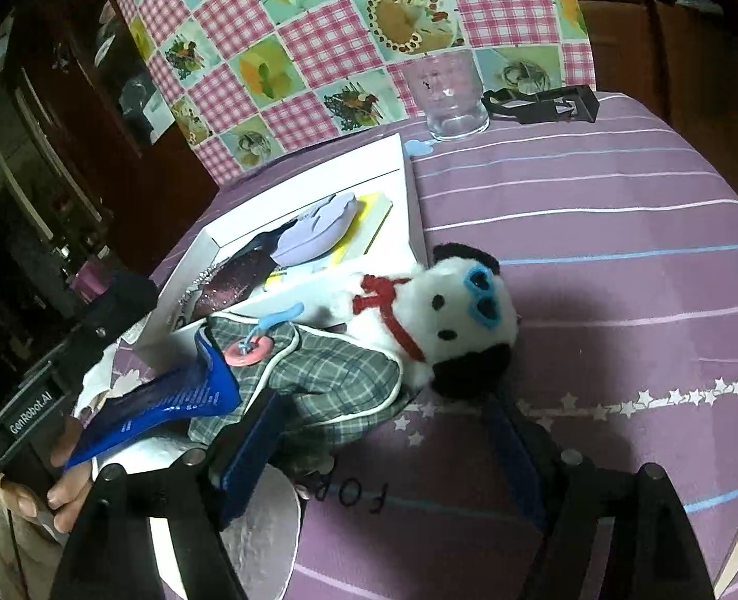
Depth of the grey plaid fabric pouch at (333, 379) from the viewer in m?
Answer:
0.12 m.
Which of these is closer to the viewer: the surface at (617, 121) or the surface at (423, 374)?
Answer:
The surface at (423, 374).
how far is it the grey plaid fabric pouch at (333, 379) to the white-and-black plush panda at (452, 306)
(Unit: m)
Answer:
0.05 m.
